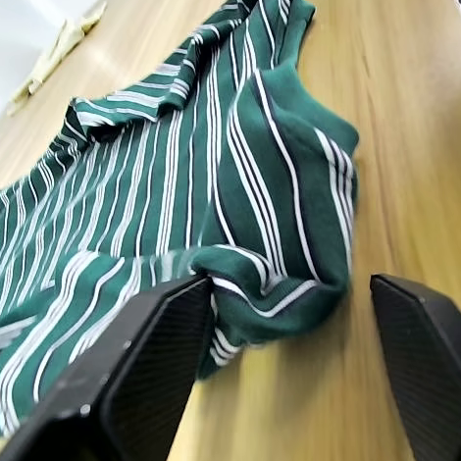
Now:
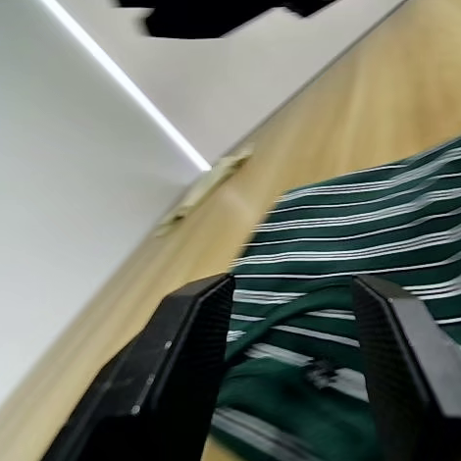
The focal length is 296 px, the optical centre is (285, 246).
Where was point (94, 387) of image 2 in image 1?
on the gripper
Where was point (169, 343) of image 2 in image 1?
on the gripper
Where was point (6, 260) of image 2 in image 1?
out of view
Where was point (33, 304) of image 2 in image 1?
out of view
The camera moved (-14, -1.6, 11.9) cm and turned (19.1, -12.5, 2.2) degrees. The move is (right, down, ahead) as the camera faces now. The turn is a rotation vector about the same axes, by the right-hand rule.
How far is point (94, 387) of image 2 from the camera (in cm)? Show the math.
Match in image 1: it moves with the camera, so can't triangulate
Depth by eye ≈ 5.5 cm
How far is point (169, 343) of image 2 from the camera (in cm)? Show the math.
Match in image 1: it moves with the camera, so can't triangulate
Depth by eye ≈ 6.1 cm
